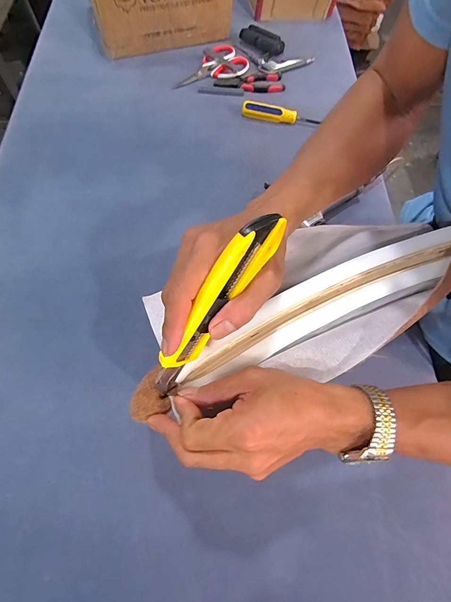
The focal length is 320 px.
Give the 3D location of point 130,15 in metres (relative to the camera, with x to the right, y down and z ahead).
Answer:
(-0.201, -0.597, 0.663)

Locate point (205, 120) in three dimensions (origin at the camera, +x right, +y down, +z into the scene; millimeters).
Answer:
(-43, -382, 675)

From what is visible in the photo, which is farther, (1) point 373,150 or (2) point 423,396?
(1) point 373,150

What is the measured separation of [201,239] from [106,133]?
1.855ft

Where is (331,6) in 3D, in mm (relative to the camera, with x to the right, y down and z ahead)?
(268, -749, 822)

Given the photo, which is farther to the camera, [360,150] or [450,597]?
[450,597]

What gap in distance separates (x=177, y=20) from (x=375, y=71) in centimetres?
59.2

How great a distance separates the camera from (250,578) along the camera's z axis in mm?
380

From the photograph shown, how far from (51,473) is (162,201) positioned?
45.5 centimetres

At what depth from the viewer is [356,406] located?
0.248 m

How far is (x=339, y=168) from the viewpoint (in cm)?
30.7

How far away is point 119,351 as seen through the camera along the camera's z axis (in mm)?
472

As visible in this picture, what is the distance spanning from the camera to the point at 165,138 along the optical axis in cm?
64.8

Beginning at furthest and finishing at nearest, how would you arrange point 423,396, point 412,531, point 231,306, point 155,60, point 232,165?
point 155,60
point 232,165
point 412,531
point 423,396
point 231,306

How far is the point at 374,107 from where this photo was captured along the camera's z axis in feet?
1.037

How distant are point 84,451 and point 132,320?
0.189 meters

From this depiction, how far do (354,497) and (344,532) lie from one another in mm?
43

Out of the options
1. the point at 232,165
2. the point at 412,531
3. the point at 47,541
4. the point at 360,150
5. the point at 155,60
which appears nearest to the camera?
the point at 360,150

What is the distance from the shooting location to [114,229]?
0.555 metres

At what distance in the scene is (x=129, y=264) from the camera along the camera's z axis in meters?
0.531

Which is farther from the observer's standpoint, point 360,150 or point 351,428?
point 360,150

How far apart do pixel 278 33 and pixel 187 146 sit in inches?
16.06

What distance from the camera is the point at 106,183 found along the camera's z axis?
596 millimetres
